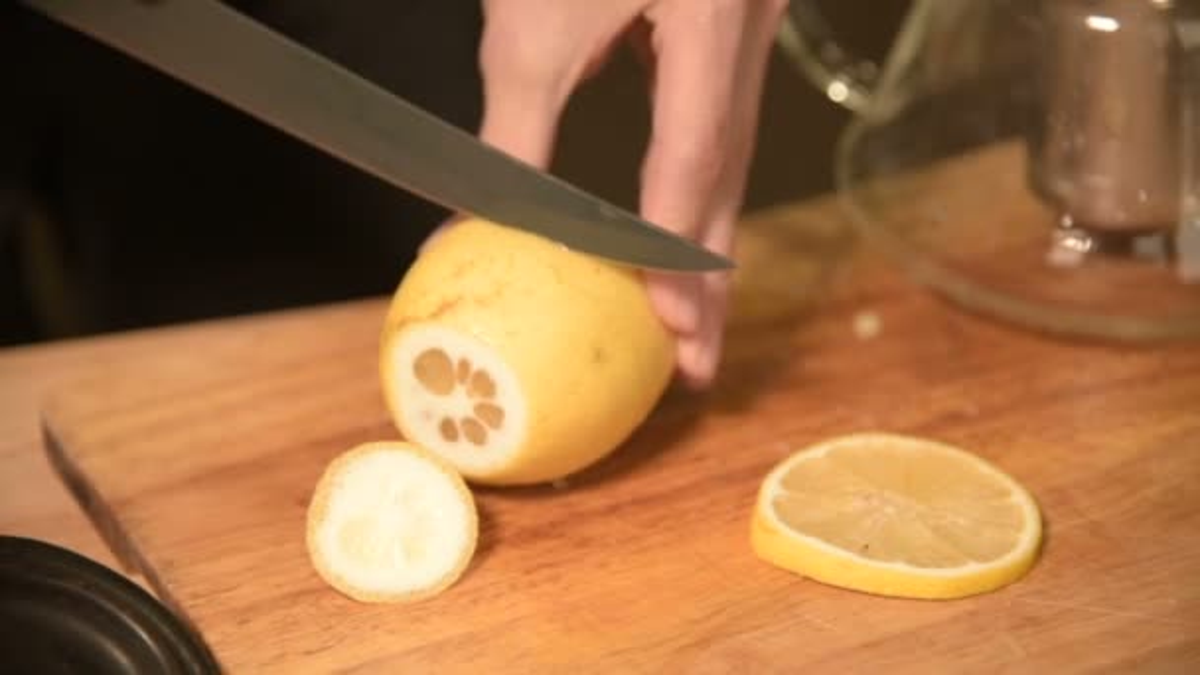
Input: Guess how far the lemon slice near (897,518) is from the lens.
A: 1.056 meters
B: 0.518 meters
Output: B: 0.518 meters
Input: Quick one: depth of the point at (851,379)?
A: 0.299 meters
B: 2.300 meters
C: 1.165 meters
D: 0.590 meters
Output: D: 0.590 meters
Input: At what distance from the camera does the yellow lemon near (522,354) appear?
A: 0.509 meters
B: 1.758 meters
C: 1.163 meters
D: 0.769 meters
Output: A: 0.509 meters
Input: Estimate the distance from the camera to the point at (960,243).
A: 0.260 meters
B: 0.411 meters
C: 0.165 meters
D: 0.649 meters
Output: D: 0.649 meters
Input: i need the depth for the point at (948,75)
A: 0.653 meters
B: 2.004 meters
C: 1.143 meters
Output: A: 0.653 meters
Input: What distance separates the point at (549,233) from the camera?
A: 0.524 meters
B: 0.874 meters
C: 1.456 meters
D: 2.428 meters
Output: A: 0.524 meters
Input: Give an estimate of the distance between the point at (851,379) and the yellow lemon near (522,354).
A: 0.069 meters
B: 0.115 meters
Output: B: 0.115 meters
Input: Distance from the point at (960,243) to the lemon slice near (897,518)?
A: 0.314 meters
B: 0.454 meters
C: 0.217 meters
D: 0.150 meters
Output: D: 0.150 meters
